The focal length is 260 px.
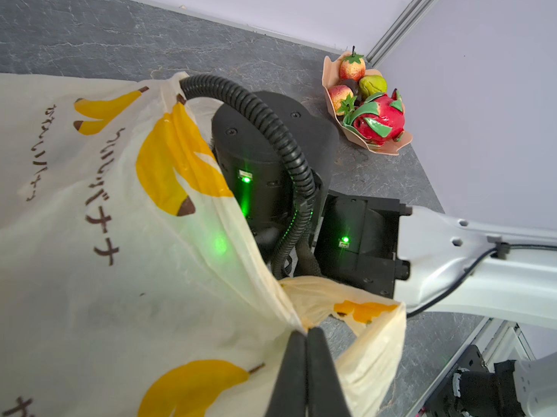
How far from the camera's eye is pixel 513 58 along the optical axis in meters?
0.52

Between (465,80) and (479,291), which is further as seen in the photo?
(465,80)

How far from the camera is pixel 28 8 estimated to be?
0.35 m

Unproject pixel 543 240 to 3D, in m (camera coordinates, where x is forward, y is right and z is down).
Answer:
(0.141, 0.160, 0.018)

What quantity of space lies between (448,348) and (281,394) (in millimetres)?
553

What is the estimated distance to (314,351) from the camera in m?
0.08

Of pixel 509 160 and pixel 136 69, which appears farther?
pixel 509 160

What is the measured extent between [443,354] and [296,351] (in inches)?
20.65

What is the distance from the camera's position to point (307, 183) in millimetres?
118

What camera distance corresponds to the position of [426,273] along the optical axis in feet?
0.50

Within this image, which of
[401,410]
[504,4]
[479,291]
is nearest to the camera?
[479,291]

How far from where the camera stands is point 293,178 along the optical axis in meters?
0.12

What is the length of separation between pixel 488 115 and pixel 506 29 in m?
0.17

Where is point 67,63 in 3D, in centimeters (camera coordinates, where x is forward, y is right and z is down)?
(34.7, -26.6, -17.3)

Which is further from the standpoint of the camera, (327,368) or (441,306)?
(441,306)

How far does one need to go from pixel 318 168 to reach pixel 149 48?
16.47 inches

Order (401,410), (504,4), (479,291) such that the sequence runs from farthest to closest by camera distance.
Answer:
1. (504,4)
2. (401,410)
3. (479,291)

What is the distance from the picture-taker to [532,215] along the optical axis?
0.53 m

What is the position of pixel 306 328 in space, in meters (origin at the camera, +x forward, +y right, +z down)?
(0.092, 0.011, 0.040)

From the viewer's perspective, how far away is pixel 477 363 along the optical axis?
18.85 inches

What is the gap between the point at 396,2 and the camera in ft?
2.08

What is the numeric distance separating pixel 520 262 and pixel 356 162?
1.389 feet

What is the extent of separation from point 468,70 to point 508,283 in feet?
2.19
